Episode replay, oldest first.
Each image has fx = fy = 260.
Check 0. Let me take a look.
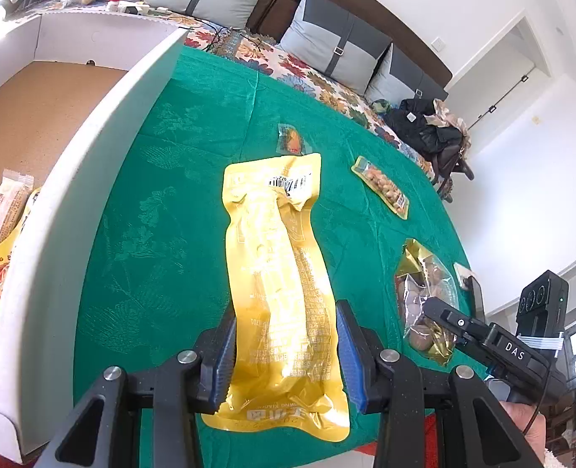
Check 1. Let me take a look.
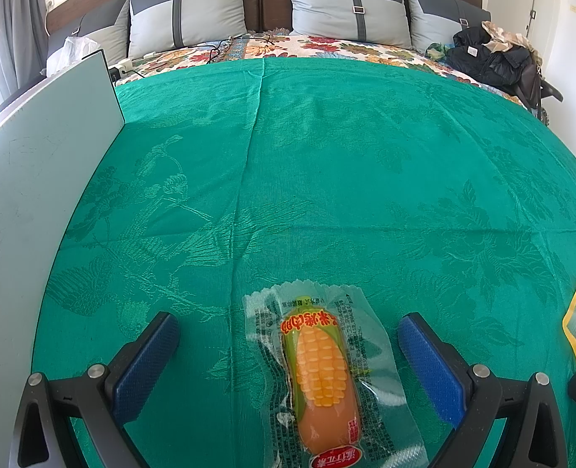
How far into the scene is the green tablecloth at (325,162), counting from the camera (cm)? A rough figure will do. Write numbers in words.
eighteen centimetres
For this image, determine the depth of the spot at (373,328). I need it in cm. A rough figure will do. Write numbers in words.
ten centimetres
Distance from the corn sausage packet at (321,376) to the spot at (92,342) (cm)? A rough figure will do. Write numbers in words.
twelve centimetres
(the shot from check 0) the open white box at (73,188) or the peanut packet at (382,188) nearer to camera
the open white box
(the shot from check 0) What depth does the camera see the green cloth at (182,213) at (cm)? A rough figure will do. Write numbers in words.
twenty-four centimetres
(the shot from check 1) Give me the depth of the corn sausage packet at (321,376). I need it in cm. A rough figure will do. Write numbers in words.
eight centimetres
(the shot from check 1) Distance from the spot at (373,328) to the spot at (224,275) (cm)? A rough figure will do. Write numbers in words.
seven centimetres
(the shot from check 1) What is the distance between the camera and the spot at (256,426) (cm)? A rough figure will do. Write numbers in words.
eight centimetres
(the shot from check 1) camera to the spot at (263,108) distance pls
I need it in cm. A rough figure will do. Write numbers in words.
twenty-three centimetres
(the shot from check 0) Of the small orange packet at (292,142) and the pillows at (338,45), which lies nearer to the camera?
the small orange packet
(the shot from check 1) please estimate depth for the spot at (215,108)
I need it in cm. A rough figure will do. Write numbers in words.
twenty-four centimetres
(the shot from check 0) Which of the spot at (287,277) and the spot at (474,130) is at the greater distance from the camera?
the spot at (474,130)
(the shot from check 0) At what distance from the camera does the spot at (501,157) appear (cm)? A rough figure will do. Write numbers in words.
one hundred seventy-three centimetres
